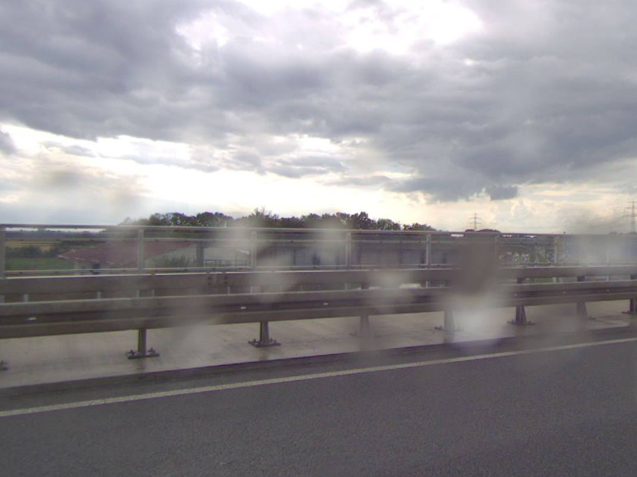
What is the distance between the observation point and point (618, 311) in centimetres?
908

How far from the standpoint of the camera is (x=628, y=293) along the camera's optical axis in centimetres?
933

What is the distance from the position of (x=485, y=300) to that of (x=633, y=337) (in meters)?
2.00

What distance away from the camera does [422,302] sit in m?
7.52

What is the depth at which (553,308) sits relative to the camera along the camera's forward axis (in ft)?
31.1

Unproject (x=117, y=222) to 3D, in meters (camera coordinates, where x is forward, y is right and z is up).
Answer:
(9.47, -3.03, 0.24)

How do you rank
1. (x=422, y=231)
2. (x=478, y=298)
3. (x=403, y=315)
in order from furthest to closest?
(x=422, y=231), (x=403, y=315), (x=478, y=298)

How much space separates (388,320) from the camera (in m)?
8.03

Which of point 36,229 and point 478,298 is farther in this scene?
point 36,229

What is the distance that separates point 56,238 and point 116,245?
2.67ft

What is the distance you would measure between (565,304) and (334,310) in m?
5.24

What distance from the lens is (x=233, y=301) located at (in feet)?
21.6

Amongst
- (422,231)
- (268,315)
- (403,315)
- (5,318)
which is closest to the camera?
(5,318)

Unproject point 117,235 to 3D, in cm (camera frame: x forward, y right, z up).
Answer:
(948, -303, 5)

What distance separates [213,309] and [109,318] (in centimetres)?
103

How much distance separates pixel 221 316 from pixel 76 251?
3.81 m

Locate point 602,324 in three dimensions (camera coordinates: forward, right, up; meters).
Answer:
(8.23, 4.18, -1.22)

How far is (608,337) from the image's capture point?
7.51 meters

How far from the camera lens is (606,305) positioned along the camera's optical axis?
9930mm

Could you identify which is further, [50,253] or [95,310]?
[50,253]

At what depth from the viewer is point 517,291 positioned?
8241 mm

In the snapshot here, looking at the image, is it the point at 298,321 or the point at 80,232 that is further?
the point at 80,232

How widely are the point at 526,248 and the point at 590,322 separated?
116 feet
